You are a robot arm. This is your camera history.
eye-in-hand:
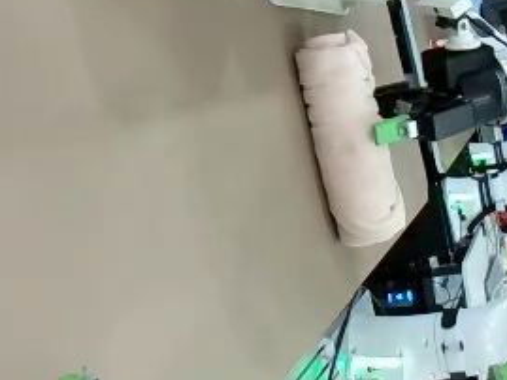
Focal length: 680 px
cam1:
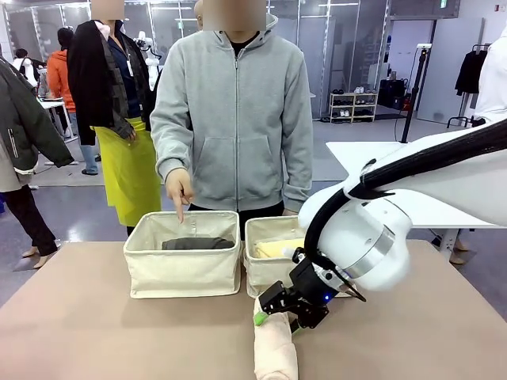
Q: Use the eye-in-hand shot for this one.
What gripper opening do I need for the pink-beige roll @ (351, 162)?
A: Around 6.1cm
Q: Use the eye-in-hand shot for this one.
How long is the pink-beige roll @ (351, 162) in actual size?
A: Around 21.5cm
